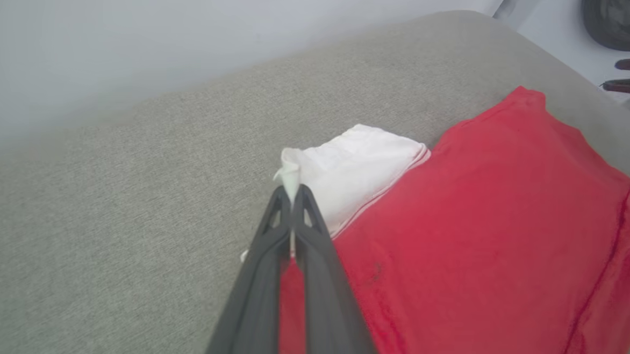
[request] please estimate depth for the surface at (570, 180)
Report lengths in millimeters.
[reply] 291
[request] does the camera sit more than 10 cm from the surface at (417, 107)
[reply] yes
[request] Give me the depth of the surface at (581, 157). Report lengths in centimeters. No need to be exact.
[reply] 31
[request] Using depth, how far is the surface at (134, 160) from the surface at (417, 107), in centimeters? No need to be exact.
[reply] 32
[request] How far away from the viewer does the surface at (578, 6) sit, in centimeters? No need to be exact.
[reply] 77
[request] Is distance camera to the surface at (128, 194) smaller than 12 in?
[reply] yes
